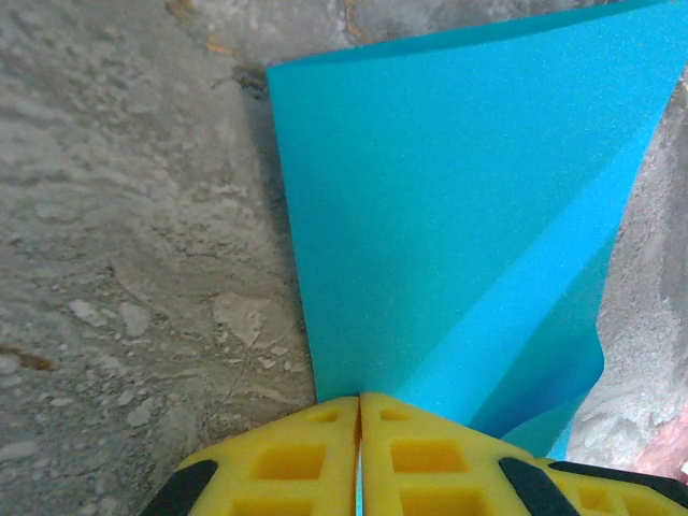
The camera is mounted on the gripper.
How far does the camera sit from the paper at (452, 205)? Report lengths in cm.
8.2
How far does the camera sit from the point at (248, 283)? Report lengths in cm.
6.7
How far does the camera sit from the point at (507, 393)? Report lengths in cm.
12.5
